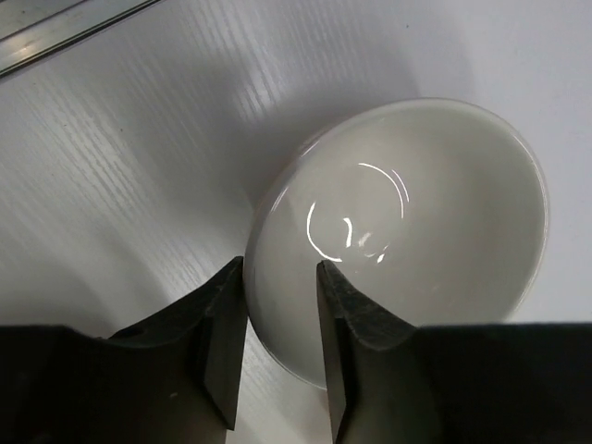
| pixel (336, 400) depth | 8.8 cm |
| pixel (431, 77) depth beyond pixel (218, 423) | 6.8 cm |
| pixel (79, 204) depth from viewpoint | 15.5 cm |
| pixel (79, 299) distance from viewpoint | 17.0 cm |
| range to pixel (236, 194) | 16.8 cm |
| pixel (415, 187) depth (from camera) | 16.9 cm |
